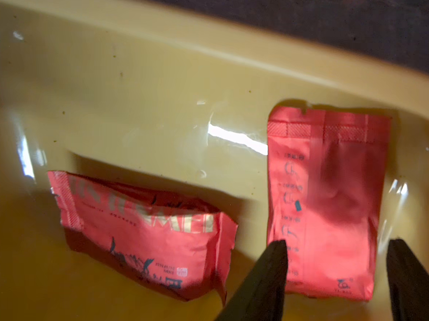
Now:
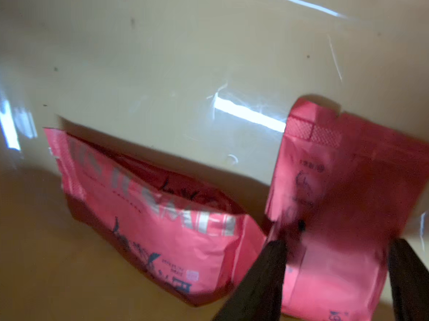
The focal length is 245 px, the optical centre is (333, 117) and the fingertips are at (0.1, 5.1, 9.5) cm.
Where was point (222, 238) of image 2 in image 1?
[204, 234]
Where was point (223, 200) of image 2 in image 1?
[201, 205]
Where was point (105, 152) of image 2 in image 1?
[102, 182]
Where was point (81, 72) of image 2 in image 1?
[80, 115]
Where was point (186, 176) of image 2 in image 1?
[170, 192]
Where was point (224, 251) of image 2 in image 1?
[207, 246]
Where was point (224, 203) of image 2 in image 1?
[203, 207]
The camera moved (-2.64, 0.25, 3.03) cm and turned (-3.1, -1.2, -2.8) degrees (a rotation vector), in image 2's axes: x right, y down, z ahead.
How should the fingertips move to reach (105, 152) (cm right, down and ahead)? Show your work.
Match in image 1: (102, 182)
Lens distortion: small
Without the rotation = (102, 182) rotated by (3.1, 1.2, 2.8) degrees = (112, 156)
Parallax in x = 112 − 105 = 7 px, too small to triangulate
Depth by eye ≈ 10.9 cm
Right of the camera = (x − centre x) × depth ÷ focal length = (105 − 333) × 10.9 ÷ 245 = -10.1 cm
Down from the camera = (y − centre y) × depth ÷ focal length = (152 − 117) × 10.9 ÷ 245 = 1.6 cm
Offset = (right, down, depth) − fingertips = (-10.1, 1.6, 10.9) − (0.1, 5.1, 9.5) = (-10.2, -3.5, 1.4) cm
Would the fingertips close on that exact spot? no
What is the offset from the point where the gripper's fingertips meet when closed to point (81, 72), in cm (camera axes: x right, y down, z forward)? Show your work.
Match in image 1: (80, 115)
Lens distortion: small, but non-square pixels can throw off triangulation
Depth by eye ≈ 10.0 cm
Right of the camera = (x − centre x) × depth ÷ focal length = (81 − 333) × 10.0 ÷ 245 = -10.3 cm
Down from the camera = (y − centre y) × depth ÷ focal length = (72 − 117) × 10.0 ÷ 245 = -1.8 cm
Offset = (right, down, depth) − fingertips = (-10.3, -1.8, 10.0) − (0.1, 5.1, 9.5) = (-10.4, -6.9, 0.5) cm
Would the fingertips close on that exact spot? no
